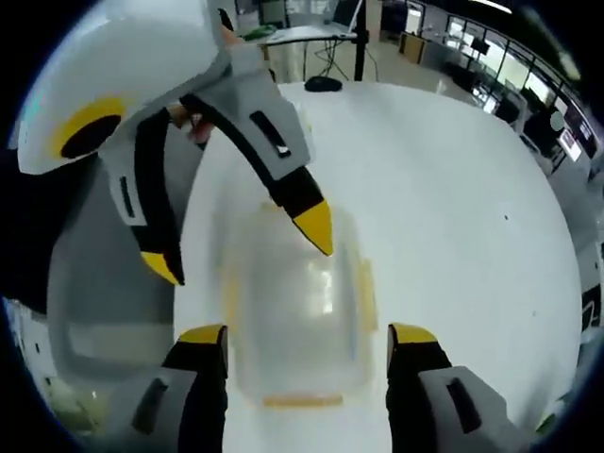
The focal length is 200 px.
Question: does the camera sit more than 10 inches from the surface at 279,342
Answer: No.

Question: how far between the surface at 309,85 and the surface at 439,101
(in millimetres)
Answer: Approximately 434 millimetres.

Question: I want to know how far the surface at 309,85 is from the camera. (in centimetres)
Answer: Approximately 41.9 centimetres.

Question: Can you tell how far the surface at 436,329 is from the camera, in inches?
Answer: Approximately 7.4 inches.

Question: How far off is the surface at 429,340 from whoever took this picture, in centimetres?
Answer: Approximately 7.9 centimetres.

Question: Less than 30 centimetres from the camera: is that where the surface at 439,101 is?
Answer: No.

